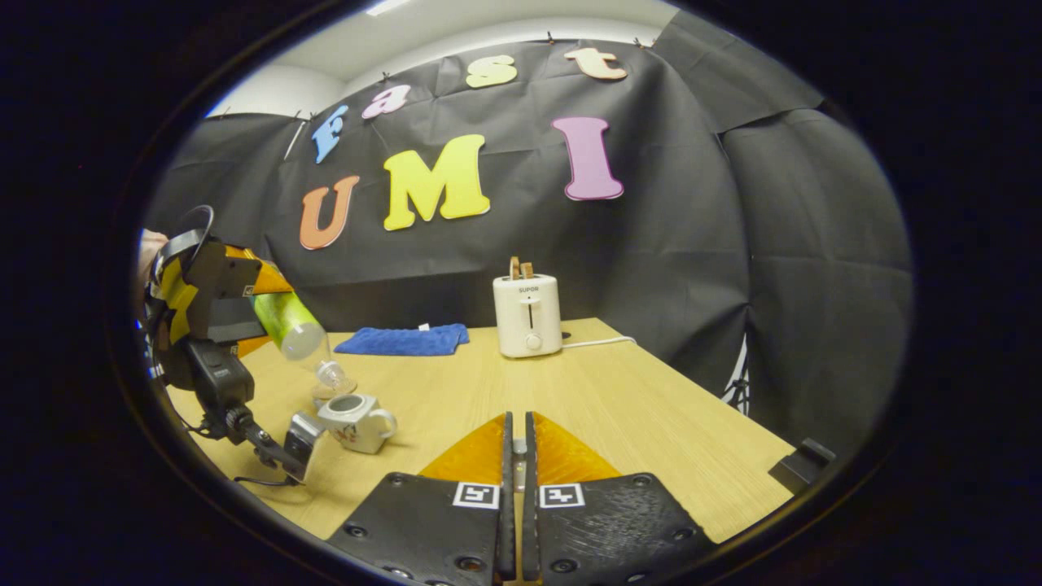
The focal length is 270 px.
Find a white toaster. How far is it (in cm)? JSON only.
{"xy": [526, 295], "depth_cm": 49.9}
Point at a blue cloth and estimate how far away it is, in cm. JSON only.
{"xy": [388, 343], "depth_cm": 64.4}
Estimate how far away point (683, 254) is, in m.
0.636
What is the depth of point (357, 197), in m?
0.763
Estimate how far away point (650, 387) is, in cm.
34.0
